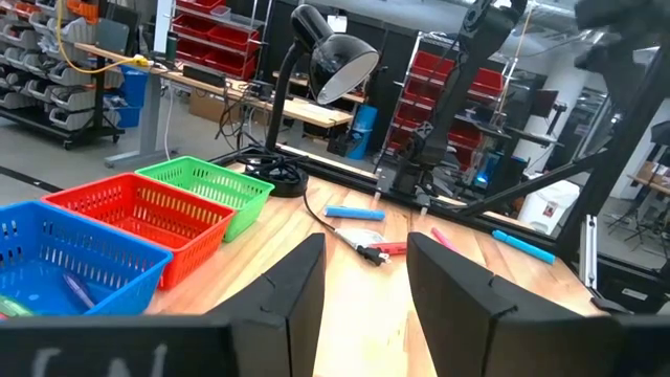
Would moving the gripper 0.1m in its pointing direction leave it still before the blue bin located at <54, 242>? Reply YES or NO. YES
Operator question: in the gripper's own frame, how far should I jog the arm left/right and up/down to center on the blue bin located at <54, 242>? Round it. left 0.28m, down 0.10m
